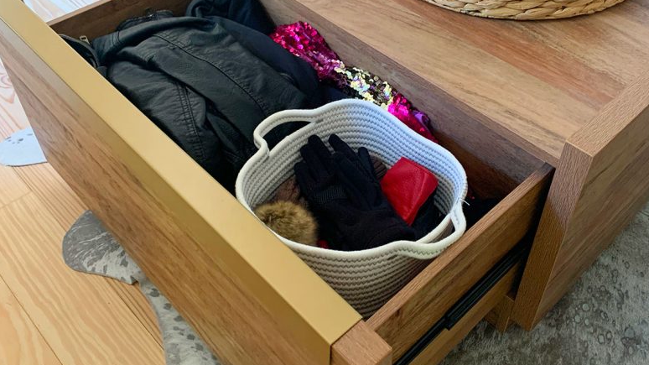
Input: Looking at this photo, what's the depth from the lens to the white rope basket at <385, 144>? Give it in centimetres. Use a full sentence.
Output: In camera coordinates, the white rope basket at <385, 144> has a depth of 122.8 centimetres.
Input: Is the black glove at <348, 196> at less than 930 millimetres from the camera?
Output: No
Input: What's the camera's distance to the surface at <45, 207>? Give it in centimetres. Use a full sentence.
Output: The surface at <45, 207> has a depth from the camera of 146.3 centimetres.
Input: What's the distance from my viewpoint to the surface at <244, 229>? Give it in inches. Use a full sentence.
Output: The surface at <244, 229> has a depth from the camera of 37.2 inches.
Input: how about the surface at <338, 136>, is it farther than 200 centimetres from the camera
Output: No
